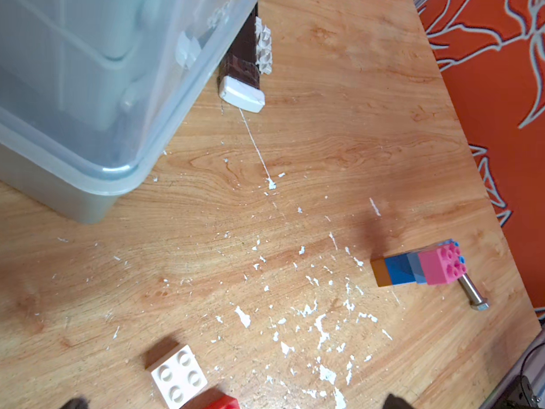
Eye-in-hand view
<question>If the white brick seen at <178, 377> were moved to exactly where the metal bolt seen at <472, 291> is, would it look bigger in the photo?</question>
<answer>No</answer>
<question>If a horizontal line swept down the image from its top edge, which would it touch first, the white brick seen at <178, 377> or the metal bolt seen at <472, 291>?</question>
<answer>The metal bolt</answer>
<question>Turned a quarter turn counterclockwise, would the metal bolt seen at <472, 291> sit above the white brick seen at <178, 377> in the picture?</question>
<answer>Yes</answer>
<question>Looking from the camera, where would a wedge on the metal bolt seen at <472, 291> stop it from drifting sideways into the white brick seen at <178, 377>, left or right?</question>
<answer>Left</answer>
<question>Reading the image line by line, starting at the top like a page of text, which of the white brick seen at <178, 377> or the metal bolt seen at <472, 291> comes later?</question>
<answer>The white brick</answer>
<question>If the camera moved only as far as the metal bolt seen at <472, 291> is away, would it still fall short of the white brick seen at <178, 377>?</question>
<answer>No</answer>
